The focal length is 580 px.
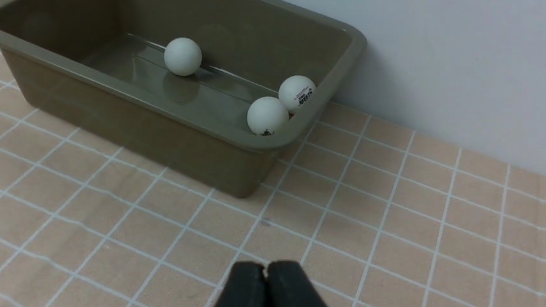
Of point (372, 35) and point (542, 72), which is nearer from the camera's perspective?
point (542, 72)

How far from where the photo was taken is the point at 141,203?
48.3 centimetres

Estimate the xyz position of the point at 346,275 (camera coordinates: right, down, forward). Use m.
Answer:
(0.058, 0.095, 0.460)

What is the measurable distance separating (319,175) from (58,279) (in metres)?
0.25

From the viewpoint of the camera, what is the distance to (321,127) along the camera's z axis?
0.60 meters

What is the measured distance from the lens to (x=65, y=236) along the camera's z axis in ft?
1.46

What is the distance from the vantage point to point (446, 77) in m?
0.58

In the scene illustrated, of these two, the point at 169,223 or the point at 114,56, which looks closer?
the point at 169,223

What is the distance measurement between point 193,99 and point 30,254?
244 mm

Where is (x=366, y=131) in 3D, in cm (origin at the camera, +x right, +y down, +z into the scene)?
(9.7, -2.3, 61.1)

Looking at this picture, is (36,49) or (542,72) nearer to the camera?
(36,49)

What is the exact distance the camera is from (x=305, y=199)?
1.698 feet

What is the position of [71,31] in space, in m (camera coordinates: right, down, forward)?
(-0.209, -0.127, 0.600)

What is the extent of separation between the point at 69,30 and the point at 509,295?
480 mm

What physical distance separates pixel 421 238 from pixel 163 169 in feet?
0.76

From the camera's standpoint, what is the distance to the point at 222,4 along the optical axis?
61.2 cm

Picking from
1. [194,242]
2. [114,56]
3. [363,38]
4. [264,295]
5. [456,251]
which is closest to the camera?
[264,295]

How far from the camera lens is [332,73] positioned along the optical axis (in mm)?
512

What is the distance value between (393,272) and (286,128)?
146 mm

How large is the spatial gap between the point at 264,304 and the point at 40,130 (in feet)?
1.60

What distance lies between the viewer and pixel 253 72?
0.64 meters

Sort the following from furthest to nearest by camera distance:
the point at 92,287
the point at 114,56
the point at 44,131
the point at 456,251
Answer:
the point at 114,56
the point at 44,131
the point at 456,251
the point at 92,287

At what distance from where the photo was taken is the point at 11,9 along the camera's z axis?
20.58 inches
